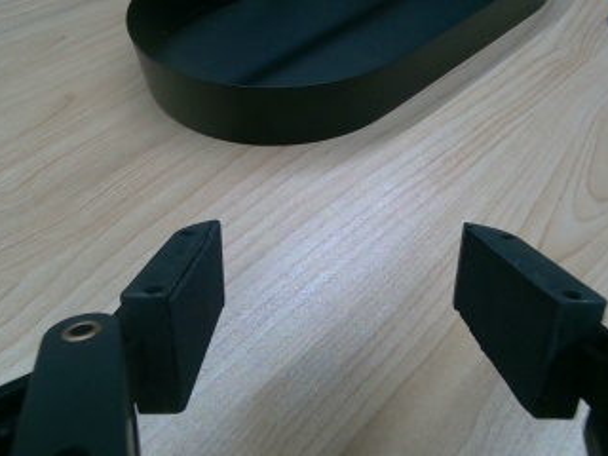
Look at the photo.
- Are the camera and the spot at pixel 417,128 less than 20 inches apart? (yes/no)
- yes
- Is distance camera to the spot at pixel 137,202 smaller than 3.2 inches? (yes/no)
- no
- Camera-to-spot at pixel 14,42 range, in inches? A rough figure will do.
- The scene depth at the spot at pixel 14,42 is 10 inches.
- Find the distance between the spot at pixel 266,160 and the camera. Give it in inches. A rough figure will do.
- The picture puts the spot at pixel 266,160 at a depth of 7 inches.
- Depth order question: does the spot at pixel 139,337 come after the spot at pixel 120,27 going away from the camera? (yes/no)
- no
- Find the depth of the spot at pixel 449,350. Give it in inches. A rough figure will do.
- The camera sees the spot at pixel 449,350 at a depth of 5 inches.
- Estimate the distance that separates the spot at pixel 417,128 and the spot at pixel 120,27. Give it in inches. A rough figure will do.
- The Euclidean distance from the spot at pixel 417,128 to the spot at pixel 120,27 measures 8 inches.
